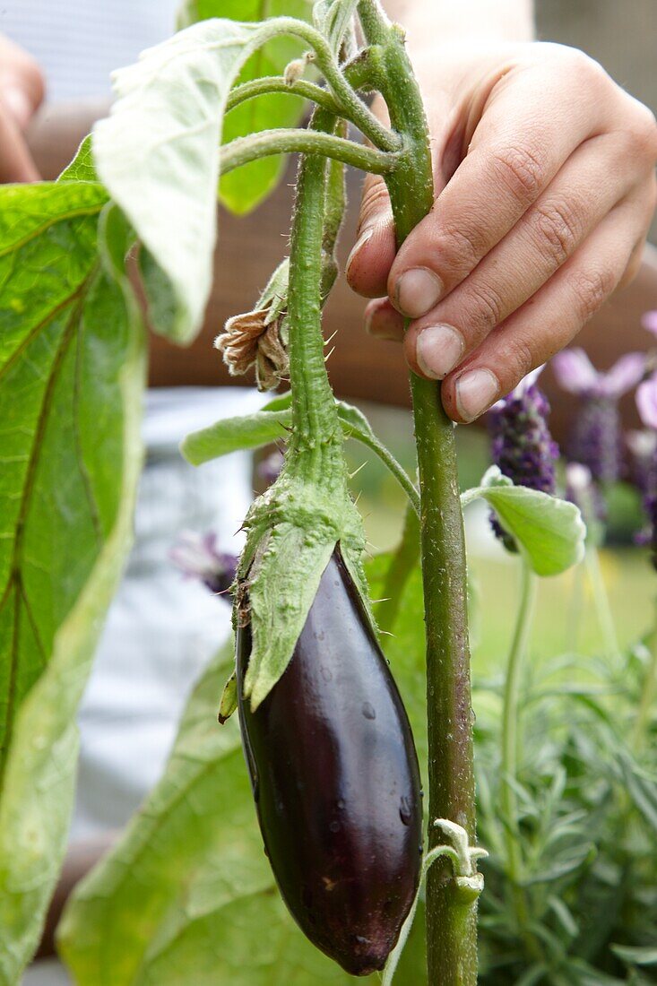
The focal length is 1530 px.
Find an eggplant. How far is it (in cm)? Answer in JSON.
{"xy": [337, 782], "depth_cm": 37.0}
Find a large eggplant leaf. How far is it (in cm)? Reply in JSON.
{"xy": [176, 153], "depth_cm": 32.6}
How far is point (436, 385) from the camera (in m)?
0.442
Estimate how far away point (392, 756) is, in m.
0.378
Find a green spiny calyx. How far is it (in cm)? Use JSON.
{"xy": [309, 455], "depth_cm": 40.0}
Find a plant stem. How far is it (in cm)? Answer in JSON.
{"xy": [435, 545], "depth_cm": 41.3}
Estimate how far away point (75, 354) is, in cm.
39.1
